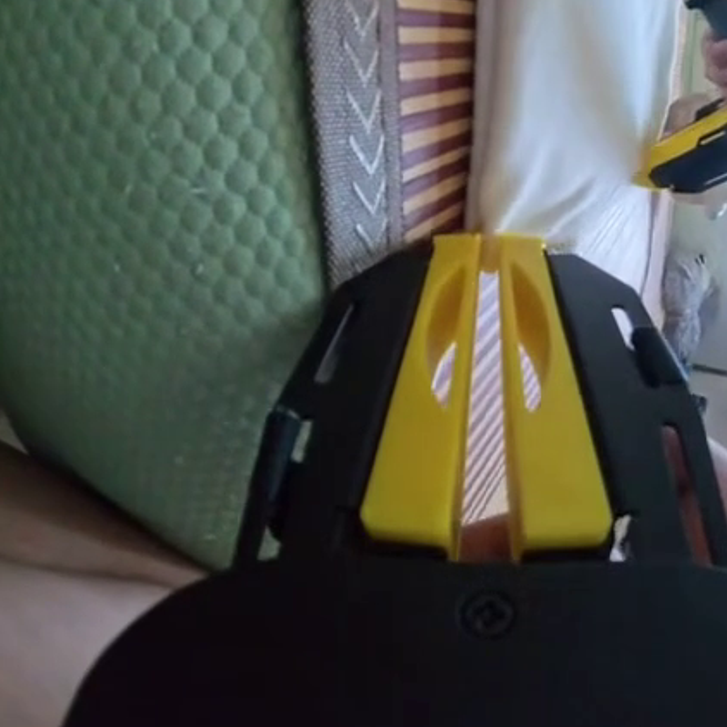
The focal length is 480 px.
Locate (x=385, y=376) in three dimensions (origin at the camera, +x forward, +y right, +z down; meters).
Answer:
(0.085, 0.004, 0.002)

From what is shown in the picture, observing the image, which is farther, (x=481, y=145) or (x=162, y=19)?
(x=481, y=145)

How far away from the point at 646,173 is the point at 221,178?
0.329m

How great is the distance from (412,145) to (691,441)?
0.114m

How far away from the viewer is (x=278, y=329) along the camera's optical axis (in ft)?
0.436

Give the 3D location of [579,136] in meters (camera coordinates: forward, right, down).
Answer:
(0.202, 0.105, -0.110)

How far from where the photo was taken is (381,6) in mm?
104

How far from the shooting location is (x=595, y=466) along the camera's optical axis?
6.7 cm

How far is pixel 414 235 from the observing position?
152 mm

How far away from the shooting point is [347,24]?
0.099 metres

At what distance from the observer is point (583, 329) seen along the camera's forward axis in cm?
8.3

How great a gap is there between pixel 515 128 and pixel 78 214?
0.143m

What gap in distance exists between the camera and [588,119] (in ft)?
0.676

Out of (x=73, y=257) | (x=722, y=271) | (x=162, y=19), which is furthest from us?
(x=722, y=271)

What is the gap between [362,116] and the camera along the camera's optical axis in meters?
0.116

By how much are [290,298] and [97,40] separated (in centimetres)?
7.8

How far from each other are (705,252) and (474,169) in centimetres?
189.7

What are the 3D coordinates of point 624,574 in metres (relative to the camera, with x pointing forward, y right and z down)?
(0.049, 0.028, 0.026)

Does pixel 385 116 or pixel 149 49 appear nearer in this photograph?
pixel 149 49

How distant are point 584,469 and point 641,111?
1.112 ft

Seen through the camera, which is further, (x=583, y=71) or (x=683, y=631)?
(x=583, y=71)

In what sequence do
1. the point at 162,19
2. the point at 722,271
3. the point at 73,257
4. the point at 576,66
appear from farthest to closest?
the point at 722,271, the point at 576,66, the point at 73,257, the point at 162,19

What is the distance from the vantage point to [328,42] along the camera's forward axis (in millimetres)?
98
